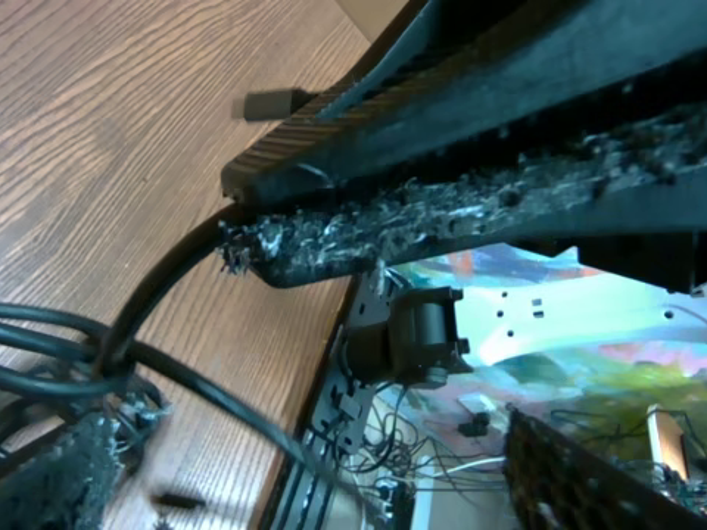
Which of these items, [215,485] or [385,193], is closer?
[385,193]

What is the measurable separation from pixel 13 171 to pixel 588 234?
429mm

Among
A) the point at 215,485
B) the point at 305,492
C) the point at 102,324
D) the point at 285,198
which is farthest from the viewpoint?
the point at 305,492

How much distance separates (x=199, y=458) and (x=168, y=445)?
3.1cm

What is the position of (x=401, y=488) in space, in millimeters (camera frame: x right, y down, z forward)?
(163, 775, 1672)

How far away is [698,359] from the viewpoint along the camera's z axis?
1.24 m

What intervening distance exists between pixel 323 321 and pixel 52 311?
28.4 cm

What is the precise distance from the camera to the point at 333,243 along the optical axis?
6.2 centimetres

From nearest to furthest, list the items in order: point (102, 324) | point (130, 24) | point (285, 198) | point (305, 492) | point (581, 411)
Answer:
point (285, 198), point (102, 324), point (305, 492), point (130, 24), point (581, 411)

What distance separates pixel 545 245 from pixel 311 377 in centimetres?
42.4

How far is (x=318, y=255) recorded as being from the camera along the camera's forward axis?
0.204 ft

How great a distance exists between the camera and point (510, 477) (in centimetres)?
9.6

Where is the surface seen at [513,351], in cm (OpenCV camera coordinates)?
(13.2, 7.2, 40.9)

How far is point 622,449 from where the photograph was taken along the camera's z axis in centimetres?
137.0

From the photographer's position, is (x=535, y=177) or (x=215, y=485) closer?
(x=535, y=177)

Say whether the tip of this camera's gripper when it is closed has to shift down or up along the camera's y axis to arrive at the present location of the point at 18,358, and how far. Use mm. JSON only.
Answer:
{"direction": "down", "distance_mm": 34}

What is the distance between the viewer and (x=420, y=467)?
173.7 cm

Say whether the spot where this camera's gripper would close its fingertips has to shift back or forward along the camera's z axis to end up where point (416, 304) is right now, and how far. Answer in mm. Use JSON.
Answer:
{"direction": "forward", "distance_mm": 344}

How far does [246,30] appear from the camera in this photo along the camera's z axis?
2.027 feet

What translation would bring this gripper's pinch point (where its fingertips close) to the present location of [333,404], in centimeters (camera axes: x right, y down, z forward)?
(-1.3, 10.9, 39.5)

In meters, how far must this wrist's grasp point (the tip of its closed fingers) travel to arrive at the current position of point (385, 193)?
0.06

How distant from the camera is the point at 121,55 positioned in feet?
1.54

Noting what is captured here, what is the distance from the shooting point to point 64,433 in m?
0.07

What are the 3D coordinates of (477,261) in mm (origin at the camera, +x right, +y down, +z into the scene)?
(279, -8, 1109)

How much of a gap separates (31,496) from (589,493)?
80mm

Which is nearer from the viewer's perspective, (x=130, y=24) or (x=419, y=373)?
(x=419, y=373)

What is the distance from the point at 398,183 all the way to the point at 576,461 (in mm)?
51
